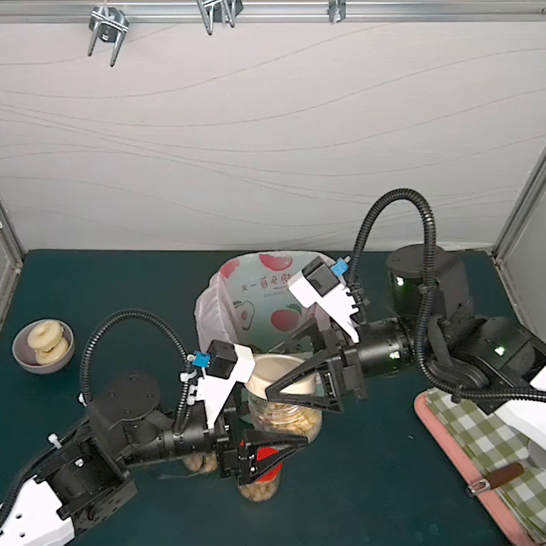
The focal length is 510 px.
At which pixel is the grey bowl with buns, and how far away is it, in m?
(42, 346), 0.983 m
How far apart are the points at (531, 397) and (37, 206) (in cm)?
105.2
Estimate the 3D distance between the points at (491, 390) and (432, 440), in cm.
50.4
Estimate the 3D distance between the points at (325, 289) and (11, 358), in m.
0.70
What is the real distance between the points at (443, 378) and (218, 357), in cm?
22.2
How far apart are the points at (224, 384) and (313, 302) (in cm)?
12.9
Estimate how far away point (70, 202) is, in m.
1.16
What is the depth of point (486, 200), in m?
1.16
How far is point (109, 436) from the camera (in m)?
0.49
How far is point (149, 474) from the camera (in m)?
0.60
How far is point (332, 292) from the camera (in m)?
0.53
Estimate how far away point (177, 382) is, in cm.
52.8
